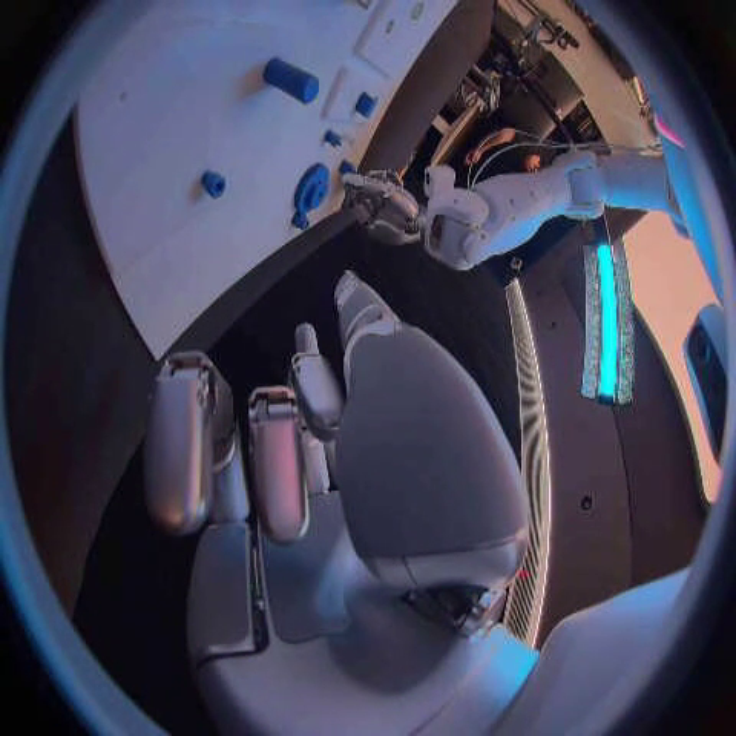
From this vantage point, how far off is the surface at [230, 264]? Answer in a sentence.
That's 19.7 centimetres.
What's the depth of the surface at [241, 310] in this frame? Answer in a sentence.
That's 29.8 centimetres.
I need to know which is nearer the camera, the surface at [523, 293] or the surface at [285, 169]. Tell me briefly.
The surface at [285, 169], it seems.
